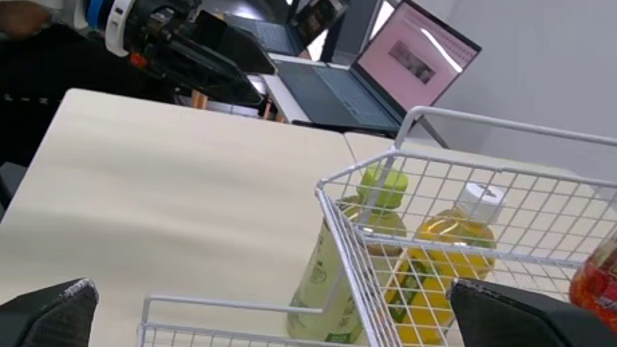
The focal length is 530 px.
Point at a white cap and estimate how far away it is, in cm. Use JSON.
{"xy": [479, 202], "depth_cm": 33.7}
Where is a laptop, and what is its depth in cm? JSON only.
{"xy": [416, 55], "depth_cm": 109.4}
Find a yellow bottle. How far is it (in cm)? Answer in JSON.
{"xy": [336, 324], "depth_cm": 37.3}
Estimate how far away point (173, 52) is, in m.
0.36
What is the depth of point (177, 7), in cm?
36.2
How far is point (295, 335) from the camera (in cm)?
40.2
